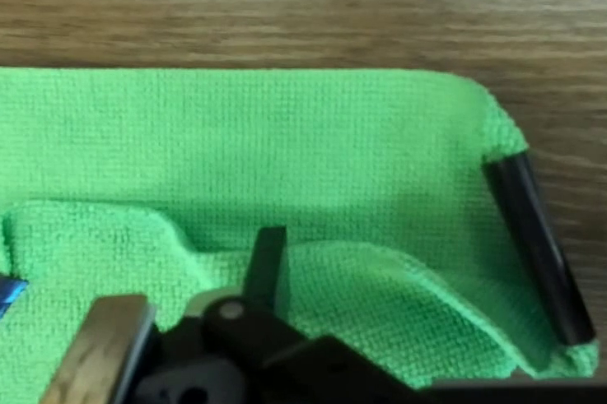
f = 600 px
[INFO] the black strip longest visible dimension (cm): 5
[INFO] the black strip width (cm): 1
